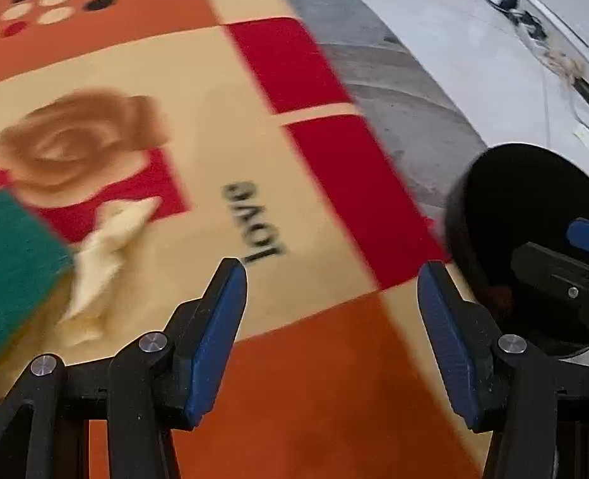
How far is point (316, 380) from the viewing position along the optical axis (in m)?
0.195

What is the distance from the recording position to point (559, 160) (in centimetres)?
31.0

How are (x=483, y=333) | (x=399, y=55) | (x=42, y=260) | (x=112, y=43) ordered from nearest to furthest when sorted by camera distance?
(x=483, y=333) < (x=42, y=260) < (x=112, y=43) < (x=399, y=55)

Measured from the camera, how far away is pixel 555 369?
0.070 metres

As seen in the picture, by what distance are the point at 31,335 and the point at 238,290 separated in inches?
6.10

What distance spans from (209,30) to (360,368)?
0.297 metres

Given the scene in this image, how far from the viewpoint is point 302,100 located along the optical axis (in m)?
0.279

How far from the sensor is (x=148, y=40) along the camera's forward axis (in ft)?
0.965

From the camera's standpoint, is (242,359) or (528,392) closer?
(528,392)

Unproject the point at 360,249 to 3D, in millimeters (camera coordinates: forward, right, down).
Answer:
(231, 39, 7)

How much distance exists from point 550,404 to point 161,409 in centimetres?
7.6

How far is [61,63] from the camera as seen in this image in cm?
27.2

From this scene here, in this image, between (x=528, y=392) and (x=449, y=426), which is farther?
(x=449, y=426)

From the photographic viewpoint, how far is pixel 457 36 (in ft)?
3.952

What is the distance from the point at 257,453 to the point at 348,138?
21.1 cm

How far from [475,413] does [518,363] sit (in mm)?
14

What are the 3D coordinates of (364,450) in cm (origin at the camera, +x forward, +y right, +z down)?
(17.9, 3.3, 11.1)

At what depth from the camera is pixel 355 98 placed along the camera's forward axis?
0.966 m

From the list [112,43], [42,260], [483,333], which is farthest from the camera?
[112,43]

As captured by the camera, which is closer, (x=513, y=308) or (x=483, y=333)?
(x=483, y=333)

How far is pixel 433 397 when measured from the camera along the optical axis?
19.4 cm

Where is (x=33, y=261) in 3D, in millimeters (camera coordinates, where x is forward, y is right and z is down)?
(175, -140, 18)

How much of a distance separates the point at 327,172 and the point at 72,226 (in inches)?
6.65
